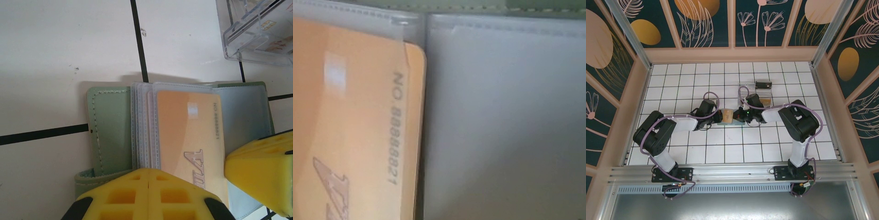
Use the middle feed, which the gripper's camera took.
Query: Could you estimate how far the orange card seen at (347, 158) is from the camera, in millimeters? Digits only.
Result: 105
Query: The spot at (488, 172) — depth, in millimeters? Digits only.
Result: 84
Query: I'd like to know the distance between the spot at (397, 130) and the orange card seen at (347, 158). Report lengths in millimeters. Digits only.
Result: 20
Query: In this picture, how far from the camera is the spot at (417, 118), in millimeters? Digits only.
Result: 91
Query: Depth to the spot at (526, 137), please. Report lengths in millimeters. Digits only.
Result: 75
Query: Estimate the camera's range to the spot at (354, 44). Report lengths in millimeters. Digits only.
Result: 93
